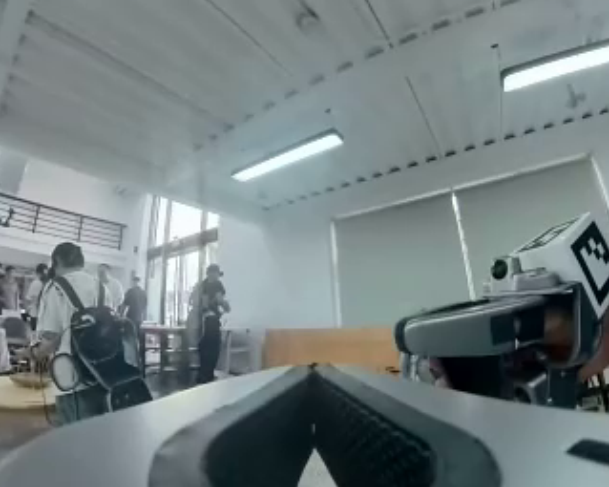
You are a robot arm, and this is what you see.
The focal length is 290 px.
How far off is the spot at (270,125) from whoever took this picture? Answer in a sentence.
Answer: The scene depth at the spot at (270,125) is 2.46 metres.
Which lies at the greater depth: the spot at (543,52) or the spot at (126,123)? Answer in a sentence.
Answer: Out of the spot at (543,52) and the spot at (126,123), the one further from the camera is the spot at (126,123).
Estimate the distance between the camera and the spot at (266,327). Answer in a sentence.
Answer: The camera is separated from the spot at (266,327) by 4.42 metres.
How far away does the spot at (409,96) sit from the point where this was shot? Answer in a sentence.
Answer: The scene depth at the spot at (409,96) is 2.14 metres.
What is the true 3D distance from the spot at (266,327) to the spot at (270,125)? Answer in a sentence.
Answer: The segment joining the spot at (266,327) and the spot at (270,125) has a length of 3.11 metres.
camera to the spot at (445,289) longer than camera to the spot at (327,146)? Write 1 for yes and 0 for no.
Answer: 1
